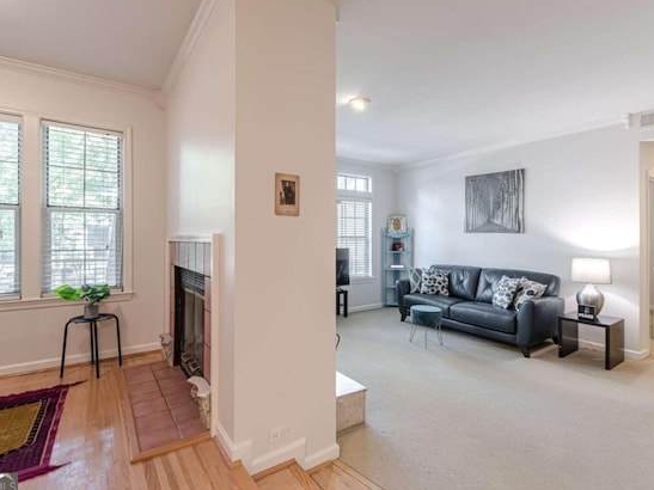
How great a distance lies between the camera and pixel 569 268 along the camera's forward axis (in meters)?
4.29

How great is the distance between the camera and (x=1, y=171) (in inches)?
110

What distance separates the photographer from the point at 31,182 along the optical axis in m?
2.89

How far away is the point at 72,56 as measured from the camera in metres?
2.70

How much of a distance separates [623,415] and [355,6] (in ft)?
11.5

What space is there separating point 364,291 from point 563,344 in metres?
3.14

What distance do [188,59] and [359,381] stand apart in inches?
123

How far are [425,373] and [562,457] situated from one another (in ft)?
4.43

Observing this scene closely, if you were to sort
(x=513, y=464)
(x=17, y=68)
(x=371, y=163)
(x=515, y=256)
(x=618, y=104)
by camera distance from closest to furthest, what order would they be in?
(x=513, y=464) → (x=17, y=68) → (x=618, y=104) → (x=515, y=256) → (x=371, y=163)

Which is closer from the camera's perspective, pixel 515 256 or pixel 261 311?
pixel 261 311

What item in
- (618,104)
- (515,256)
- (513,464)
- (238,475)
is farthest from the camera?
(515,256)

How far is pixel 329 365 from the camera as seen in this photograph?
79.2 inches

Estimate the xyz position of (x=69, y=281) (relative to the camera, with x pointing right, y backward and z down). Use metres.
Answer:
(-2.43, -3.10, 0.34)

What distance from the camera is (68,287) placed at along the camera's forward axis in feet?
9.53

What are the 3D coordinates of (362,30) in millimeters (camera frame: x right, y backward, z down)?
(242, -2236, -1455)

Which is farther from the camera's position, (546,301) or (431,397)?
(546,301)

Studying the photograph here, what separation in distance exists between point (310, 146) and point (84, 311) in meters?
2.71

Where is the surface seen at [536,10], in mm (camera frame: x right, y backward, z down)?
(1285, -2039, -1445)

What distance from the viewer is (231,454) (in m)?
1.68

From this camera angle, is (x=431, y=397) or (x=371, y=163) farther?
(x=371, y=163)

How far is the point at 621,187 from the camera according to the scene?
384 centimetres

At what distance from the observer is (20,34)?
7.83 ft

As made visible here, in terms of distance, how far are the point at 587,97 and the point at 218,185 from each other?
12.1 feet
